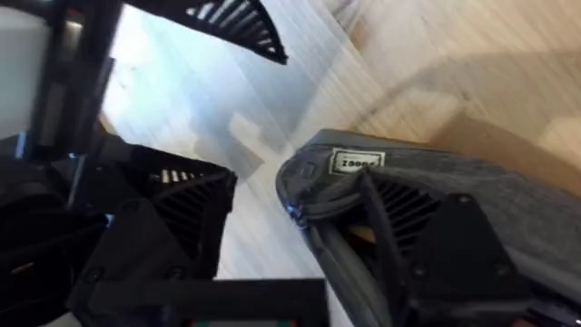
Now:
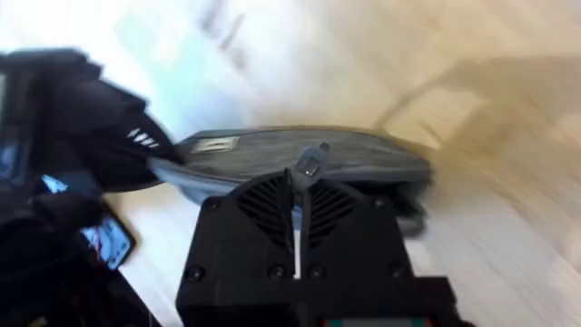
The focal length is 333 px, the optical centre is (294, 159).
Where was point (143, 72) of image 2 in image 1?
hidden
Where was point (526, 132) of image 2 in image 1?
out of view
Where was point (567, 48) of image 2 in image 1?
out of view
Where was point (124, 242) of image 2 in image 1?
hidden
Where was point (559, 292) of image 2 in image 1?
out of view
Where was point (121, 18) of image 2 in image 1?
out of view
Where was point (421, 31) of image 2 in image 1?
out of view
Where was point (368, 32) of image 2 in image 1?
out of view
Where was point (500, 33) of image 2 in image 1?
out of view
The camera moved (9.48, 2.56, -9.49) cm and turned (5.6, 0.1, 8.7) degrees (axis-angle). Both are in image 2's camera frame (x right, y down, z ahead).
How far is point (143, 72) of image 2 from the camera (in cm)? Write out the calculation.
Same point in image 1: hidden, so can't triangulate
Depth by eye ~ 41.1 cm
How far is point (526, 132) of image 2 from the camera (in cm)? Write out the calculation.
Same point in image 1: out of view, so can't triangulate
Depth by eye ~ 26.2 cm
